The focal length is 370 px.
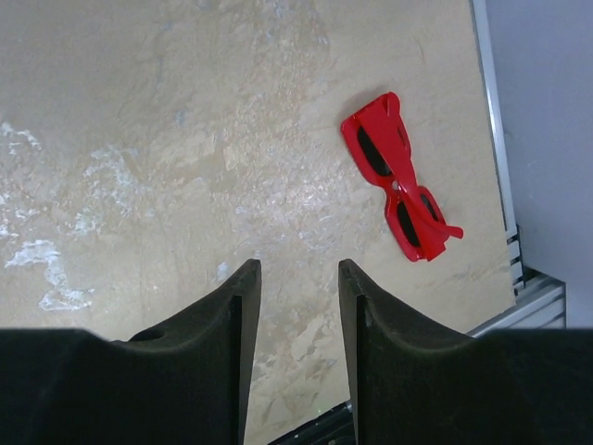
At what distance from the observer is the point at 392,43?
0.825 ft

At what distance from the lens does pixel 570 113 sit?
261 millimetres

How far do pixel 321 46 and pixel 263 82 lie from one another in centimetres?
4.5

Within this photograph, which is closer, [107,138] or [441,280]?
[107,138]

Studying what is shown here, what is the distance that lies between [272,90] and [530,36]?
18.9 centimetres

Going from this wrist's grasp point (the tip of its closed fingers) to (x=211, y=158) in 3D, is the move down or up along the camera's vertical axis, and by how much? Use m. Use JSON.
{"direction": "up", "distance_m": 0.063}

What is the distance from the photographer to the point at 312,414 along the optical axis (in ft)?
1.24

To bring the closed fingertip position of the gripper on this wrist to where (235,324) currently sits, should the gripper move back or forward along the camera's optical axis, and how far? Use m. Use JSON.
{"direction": "back", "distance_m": 0.058}

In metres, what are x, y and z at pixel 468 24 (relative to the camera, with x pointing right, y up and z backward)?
(0.120, 0.147, -0.261)

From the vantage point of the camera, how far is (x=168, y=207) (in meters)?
0.25

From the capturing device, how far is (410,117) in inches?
10.91

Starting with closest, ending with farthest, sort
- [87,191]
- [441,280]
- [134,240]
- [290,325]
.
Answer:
[87,191] → [134,240] → [290,325] → [441,280]

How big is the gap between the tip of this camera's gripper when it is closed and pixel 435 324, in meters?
0.07

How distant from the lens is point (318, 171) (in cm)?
27.4

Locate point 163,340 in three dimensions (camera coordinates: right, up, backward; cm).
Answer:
(-2.5, -2.1, -6.6)

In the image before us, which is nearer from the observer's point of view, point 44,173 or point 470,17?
point 44,173

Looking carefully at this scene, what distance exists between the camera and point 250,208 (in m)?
0.27

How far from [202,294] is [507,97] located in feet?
0.98

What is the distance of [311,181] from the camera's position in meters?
0.28

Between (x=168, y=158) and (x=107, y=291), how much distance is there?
111 mm

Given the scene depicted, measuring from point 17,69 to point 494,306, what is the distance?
44.7cm

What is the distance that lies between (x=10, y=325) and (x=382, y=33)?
0.33 meters

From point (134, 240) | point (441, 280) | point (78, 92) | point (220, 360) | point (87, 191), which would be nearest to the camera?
point (220, 360)

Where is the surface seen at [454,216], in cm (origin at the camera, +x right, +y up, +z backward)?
(13.7, 1.0, -32.7)

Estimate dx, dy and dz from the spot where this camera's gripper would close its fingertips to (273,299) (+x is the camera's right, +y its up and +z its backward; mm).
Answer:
(-23, -46, -159)

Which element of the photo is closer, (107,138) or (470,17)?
(107,138)

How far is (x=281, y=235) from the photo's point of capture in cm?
28.6
